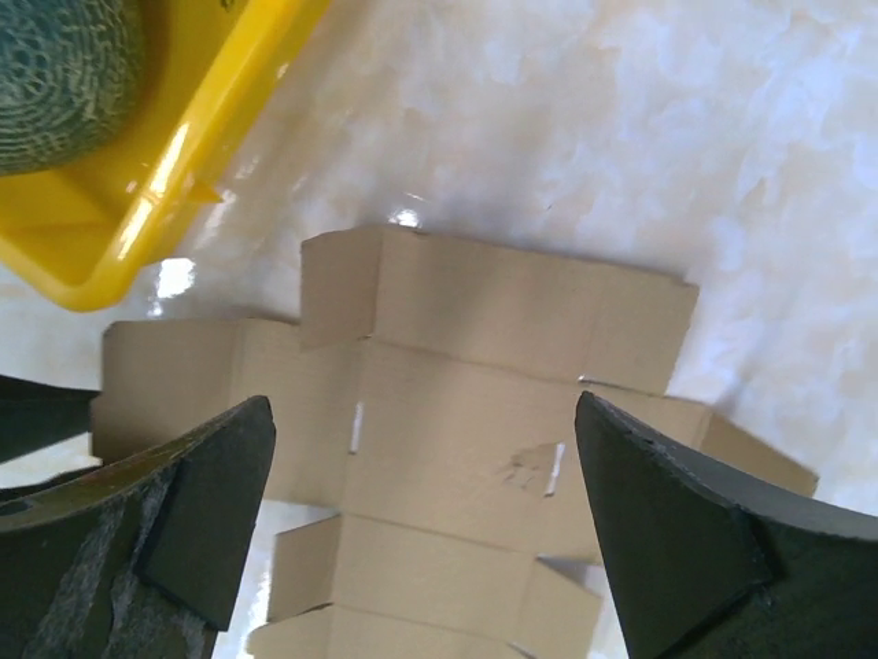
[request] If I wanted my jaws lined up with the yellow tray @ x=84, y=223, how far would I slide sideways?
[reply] I'd say 16.3 centimetres left.
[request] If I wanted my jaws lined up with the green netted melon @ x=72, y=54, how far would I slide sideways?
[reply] I'd say 11.9 centimetres left.
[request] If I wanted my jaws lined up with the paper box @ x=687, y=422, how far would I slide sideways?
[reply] I'd say 12.6 centimetres right.
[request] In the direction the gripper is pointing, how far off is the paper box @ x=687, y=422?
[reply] 5.5 centimetres from the fingertips.
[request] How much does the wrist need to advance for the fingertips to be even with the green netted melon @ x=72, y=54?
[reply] 10.6 centimetres along the approach axis.
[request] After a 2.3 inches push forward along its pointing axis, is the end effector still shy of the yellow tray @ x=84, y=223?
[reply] Yes.
